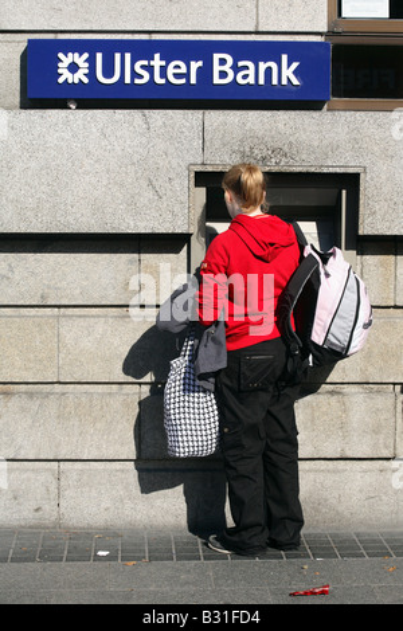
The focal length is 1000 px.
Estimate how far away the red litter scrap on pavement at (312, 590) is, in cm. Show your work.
Edges: (289, 594), (329, 589)
True span ≈ 20.9 cm
Apparent span = √((329 - 289)² + (594 - 589)²) = 40 px
Depth = focal length × true span / apparent span = 1000 × 20.9 / 40 = 522.5 cm
